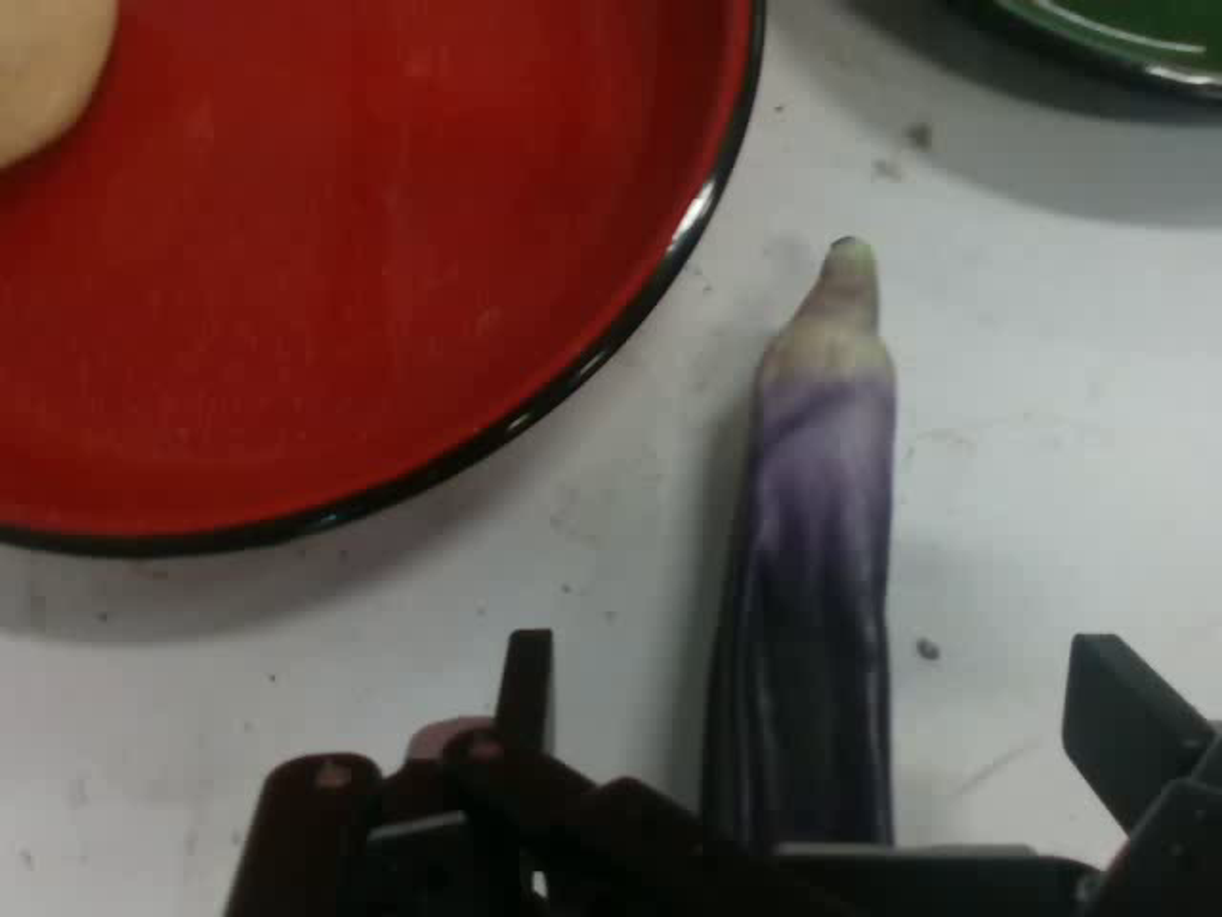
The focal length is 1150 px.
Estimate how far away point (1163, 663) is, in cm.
23.1
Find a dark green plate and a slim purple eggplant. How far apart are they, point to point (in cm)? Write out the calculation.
Dark green plate: at (1135, 33), depth ≈ 26.6 cm
Slim purple eggplant: at (799, 698), depth ≈ 20.4 cm
Offset in the image plane ≈ 16.4 cm
Depth offset = 26.6 − 20.4 = 6.2 cm
Distance = √(offset in the image plane² + depth offset²) = √(16.4² + 6.2²) = 17.5 cm
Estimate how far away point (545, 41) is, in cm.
27.1
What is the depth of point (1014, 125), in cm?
26.4
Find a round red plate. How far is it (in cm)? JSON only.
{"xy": [333, 237], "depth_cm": 26.3}
